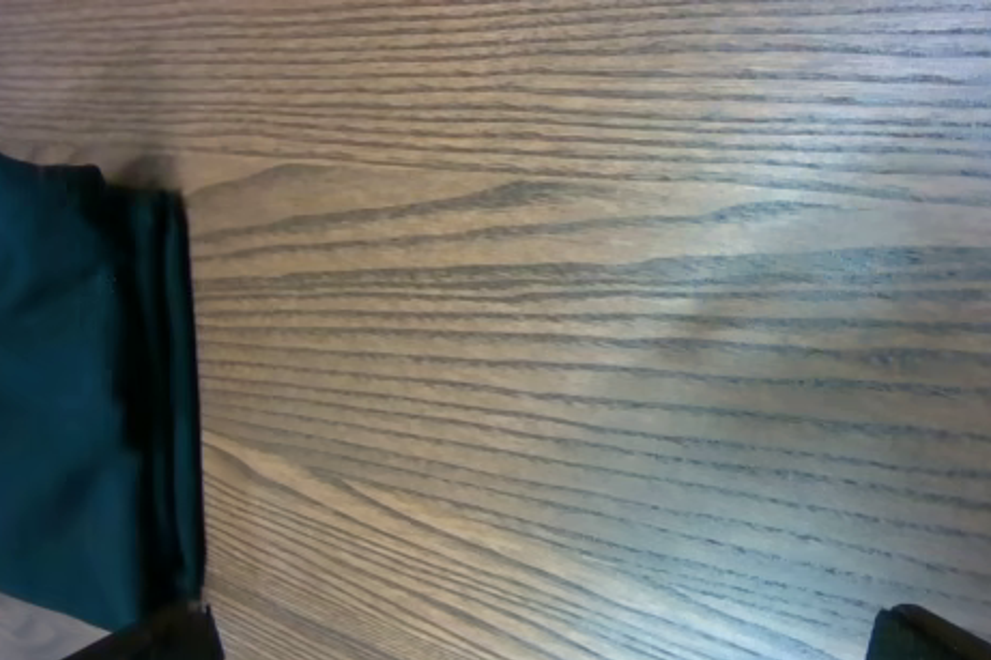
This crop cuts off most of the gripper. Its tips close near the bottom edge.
Centering the tool tip on the dark fabric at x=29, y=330 calls for a sideways translation of 23.3 cm left.
The along-axis distance from the fingertips to the dark fabric works out to 22.0 cm.
